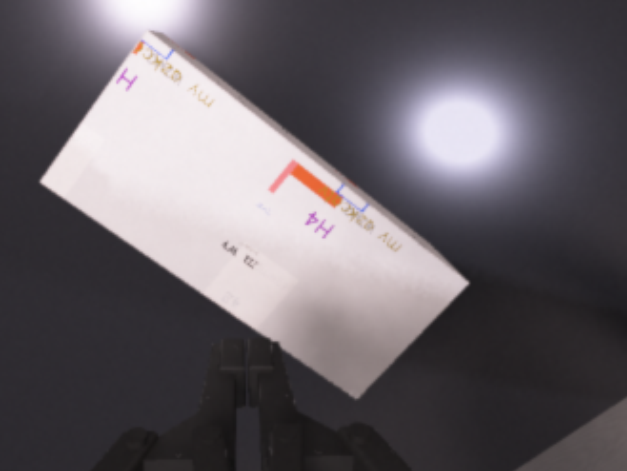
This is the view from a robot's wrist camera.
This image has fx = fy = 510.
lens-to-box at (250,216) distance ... 257 mm.
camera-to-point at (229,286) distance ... 269 mm.
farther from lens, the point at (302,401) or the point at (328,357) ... The point at (302,401).
